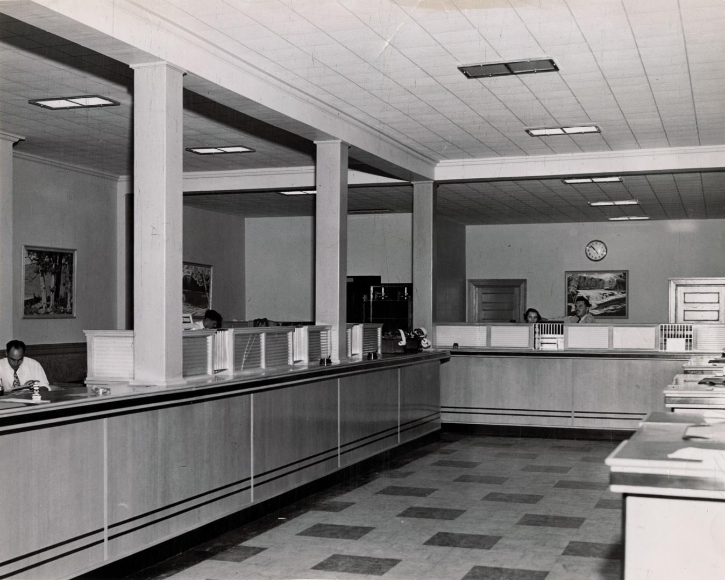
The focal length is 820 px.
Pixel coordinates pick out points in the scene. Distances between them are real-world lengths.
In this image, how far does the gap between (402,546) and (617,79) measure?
13.3 ft

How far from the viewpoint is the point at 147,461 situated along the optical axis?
15.3 ft

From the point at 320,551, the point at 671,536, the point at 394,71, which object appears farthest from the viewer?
the point at 394,71

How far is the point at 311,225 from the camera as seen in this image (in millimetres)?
15820

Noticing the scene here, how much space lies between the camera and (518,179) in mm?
10156

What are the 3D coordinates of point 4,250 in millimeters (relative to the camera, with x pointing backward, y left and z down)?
(-9070, 3978, -439)

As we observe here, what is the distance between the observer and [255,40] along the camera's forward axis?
18.7 feet

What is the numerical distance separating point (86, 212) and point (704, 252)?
10646 millimetres

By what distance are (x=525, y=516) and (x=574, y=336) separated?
4524 mm

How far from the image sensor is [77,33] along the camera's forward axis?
466 centimetres

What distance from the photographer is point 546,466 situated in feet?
27.0

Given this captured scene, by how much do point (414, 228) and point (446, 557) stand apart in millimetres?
5989

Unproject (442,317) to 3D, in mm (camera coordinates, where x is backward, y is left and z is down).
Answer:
(-15047, -1472, 501)

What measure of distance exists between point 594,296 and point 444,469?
831cm

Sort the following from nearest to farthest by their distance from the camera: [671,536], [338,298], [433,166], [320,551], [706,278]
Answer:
[671,536] → [320,551] → [338,298] → [433,166] → [706,278]

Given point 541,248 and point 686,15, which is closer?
point 686,15

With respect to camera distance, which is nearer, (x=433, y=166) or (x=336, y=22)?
(x=336, y=22)

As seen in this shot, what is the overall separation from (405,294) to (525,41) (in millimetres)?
9503

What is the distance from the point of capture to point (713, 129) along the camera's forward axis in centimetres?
832

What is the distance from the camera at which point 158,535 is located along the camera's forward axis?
15.6ft

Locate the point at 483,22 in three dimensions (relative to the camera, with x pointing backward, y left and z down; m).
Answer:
(-5.36, -0.80, -1.76)

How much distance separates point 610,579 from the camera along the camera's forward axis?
4.54 metres

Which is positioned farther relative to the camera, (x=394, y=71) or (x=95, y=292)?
(x=95, y=292)
